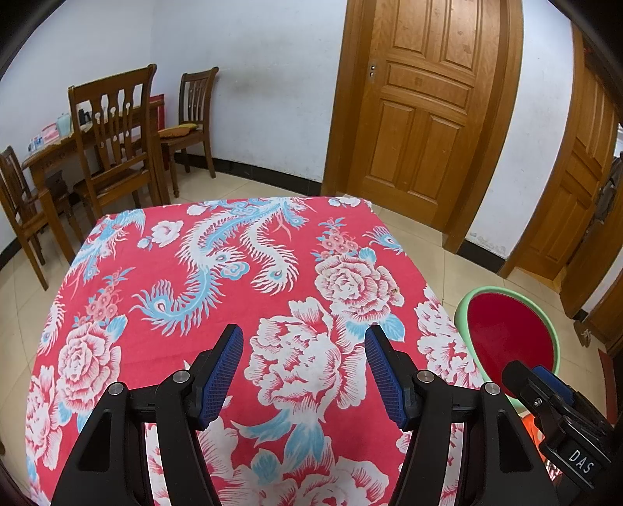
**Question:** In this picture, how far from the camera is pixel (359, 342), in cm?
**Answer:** 24.2 cm

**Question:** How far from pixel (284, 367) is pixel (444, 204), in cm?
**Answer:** 158.5 cm

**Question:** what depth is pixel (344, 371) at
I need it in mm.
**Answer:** 217 mm

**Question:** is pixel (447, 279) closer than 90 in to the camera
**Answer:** yes

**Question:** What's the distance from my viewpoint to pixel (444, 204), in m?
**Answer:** 1.381 m

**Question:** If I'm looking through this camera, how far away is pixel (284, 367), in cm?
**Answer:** 21.5 cm

